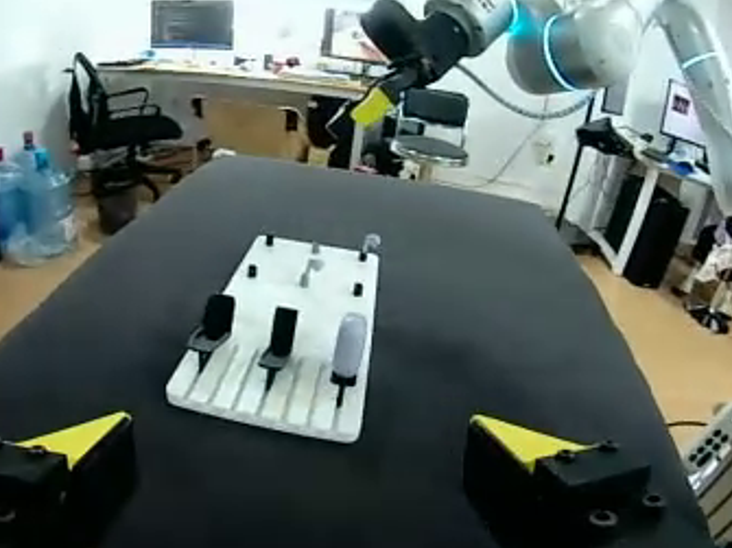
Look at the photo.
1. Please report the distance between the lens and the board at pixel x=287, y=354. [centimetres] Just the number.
39.0
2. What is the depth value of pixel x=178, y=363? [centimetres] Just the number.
37.8
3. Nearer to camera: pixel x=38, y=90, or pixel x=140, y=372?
pixel x=140, y=372
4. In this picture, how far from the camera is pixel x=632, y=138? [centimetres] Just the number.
232.2
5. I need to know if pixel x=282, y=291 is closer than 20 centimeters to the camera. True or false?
false
